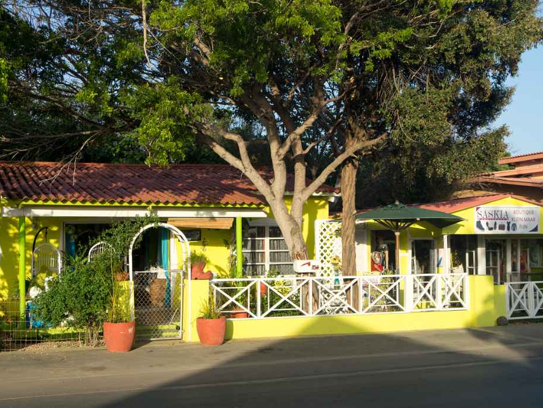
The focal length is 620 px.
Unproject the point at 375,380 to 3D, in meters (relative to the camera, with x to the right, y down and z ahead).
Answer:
(1.54, 2.61, 9.20)

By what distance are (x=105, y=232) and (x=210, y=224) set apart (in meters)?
3.17

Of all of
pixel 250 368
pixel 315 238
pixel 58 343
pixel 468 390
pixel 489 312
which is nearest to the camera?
pixel 468 390

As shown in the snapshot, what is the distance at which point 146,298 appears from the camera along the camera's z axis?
535 inches

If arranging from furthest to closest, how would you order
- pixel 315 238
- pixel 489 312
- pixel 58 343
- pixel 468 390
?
pixel 315 238, pixel 489 312, pixel 58 343, pixel 468 390

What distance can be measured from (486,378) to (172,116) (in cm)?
743

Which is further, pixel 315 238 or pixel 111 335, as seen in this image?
pixel 315 238

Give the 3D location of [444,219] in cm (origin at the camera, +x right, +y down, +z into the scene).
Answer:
(432, 38, 1550)

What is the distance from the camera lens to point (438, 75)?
14.7 m

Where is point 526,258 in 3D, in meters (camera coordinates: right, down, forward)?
(7.62, 1.62, 18.57)

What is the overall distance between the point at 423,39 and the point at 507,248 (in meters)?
7.62

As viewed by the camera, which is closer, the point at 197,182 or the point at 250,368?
the point at 250,368

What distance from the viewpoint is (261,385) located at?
894cm

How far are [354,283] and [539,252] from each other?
7536 millimetres

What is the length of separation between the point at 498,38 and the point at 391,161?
4.38 meters

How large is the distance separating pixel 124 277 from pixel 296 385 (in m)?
4.89

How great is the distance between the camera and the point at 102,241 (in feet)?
40.3

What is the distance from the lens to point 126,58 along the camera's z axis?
1267 cm

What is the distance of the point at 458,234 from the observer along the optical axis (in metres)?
17.2

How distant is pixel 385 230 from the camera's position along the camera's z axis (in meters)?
18.4

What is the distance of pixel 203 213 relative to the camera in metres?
15.2

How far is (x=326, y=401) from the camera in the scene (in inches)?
308

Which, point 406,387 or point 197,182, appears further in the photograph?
point 197,182
